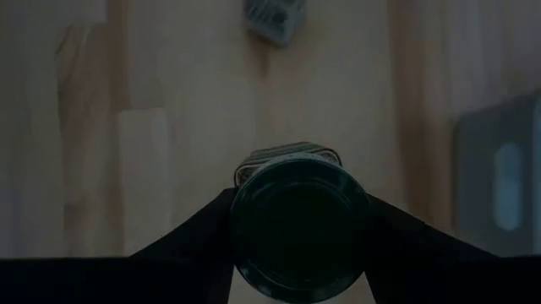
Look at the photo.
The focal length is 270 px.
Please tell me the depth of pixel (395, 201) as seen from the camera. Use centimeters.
24.6 centimeters
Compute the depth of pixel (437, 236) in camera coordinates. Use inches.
2.7 inches
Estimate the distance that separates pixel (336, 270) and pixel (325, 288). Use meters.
0.006 meters
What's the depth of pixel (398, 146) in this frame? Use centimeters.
24.7 centimeters
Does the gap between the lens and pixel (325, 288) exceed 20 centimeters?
Nope
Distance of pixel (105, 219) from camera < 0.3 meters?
Yep
